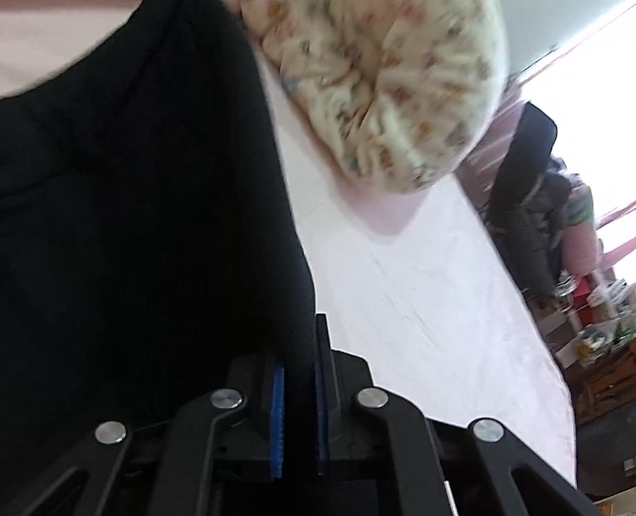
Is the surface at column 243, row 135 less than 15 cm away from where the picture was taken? yes
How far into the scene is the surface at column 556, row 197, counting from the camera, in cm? 128.6 cm
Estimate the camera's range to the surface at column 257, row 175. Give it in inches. 4.3 in
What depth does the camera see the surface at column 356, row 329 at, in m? 0.375 m
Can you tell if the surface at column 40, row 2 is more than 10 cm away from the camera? yes
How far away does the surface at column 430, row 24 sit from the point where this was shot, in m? 0.383 m
